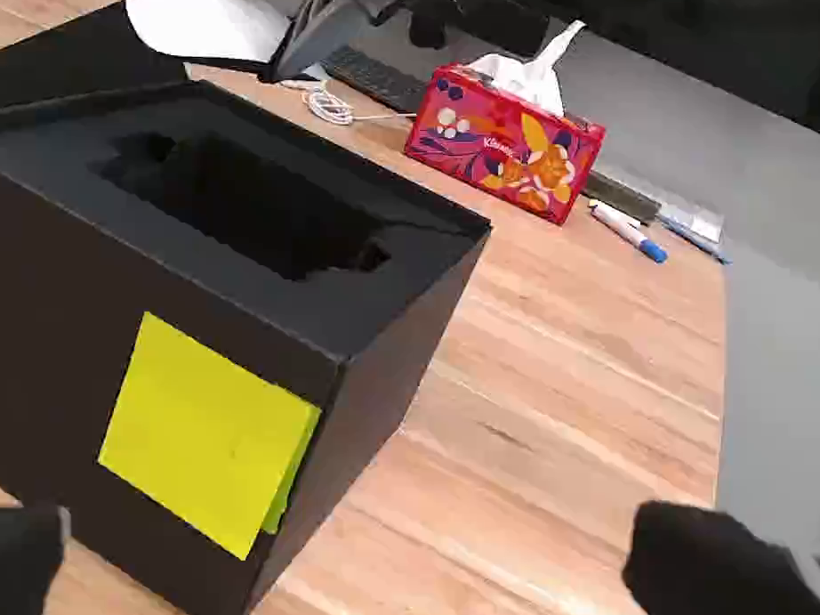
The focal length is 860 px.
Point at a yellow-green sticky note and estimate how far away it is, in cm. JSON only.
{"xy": [206, 448], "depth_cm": 35.4}
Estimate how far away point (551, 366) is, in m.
0.73
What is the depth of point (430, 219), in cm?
48.9
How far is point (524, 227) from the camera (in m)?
1.04
